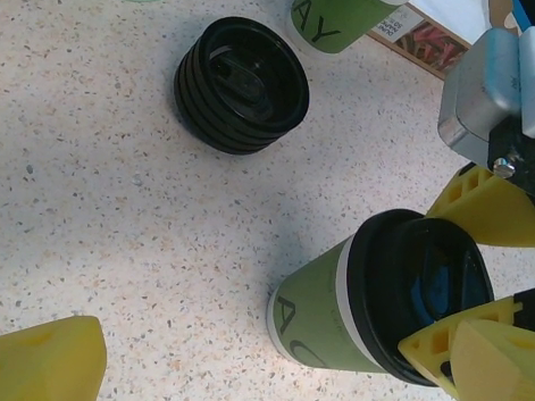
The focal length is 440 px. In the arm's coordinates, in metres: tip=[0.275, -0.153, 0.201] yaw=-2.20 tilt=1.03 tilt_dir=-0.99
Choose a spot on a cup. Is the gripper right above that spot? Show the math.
Cup: pixel (411, 269)
Going straight down, the gripper lands at: (104, 372)
Error right in the image ~ 0.105 m
Error up in the image ~ 0.042 m
Image right, in the arm's axes = (cos(yaw), sin(yaw)) = (cos(-2.20), sin(-2.20)) = (-0.589, -0.808)
Image up, in the arm's axes = (-sin(yaw), cos(yaw)) = (0.808, -0.589)
Move = error right * image right + error up * image up = 0.105 * (-0.589, -0.808) + 0.042 * (0.808, -0.589) = (-0.028, -0.110) m
Goal = tip + move = (0.275, -0.153) + (-0.028, -0.110) = (0.247, -0.263) m
Distance to move = sqrt((-0.028)**2 + (-0.110)**2) = 0.114 m
Lined up (within 0.02 m)? 0.114 >= 0.02, so no
